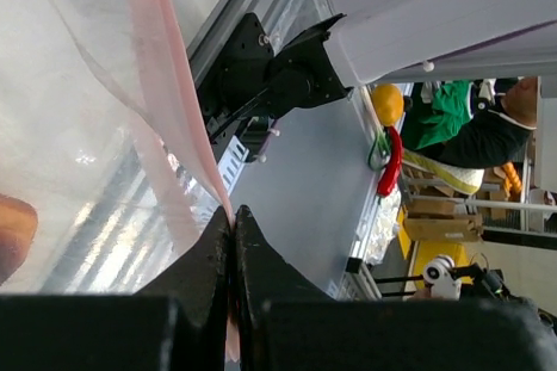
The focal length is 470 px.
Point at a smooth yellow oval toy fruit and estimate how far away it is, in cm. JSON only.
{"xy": [388, 98], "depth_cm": 88.4}
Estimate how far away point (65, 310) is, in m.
0.034
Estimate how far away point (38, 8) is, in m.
0.345
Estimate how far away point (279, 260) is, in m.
0.099
